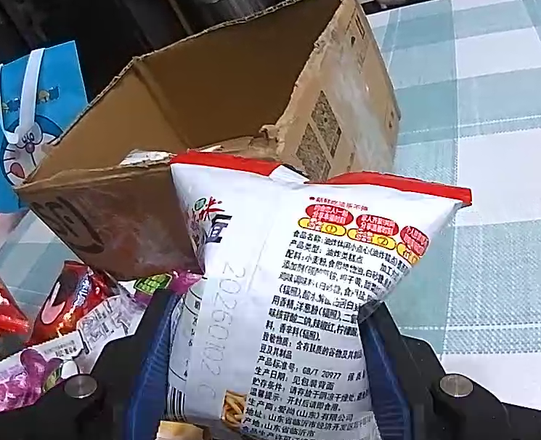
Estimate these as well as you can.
[request] Is the point at 518,79 or the white snack bag at 304,293 the nearer one?
[reply] the white snack bag at 304,293
[request] Between the point at 316,361 and the point at 24,376, which is nearer the lens?
[reply] the point at 316,361
[request] What depth would a depth sensor at the camera report for the point at 254,155? A rough figure will do.
[reply] 15 cm
[request] The white snack bag at 304,293 is how far from the point at 32,302? A rough figure will do.
[reply] 34 cm
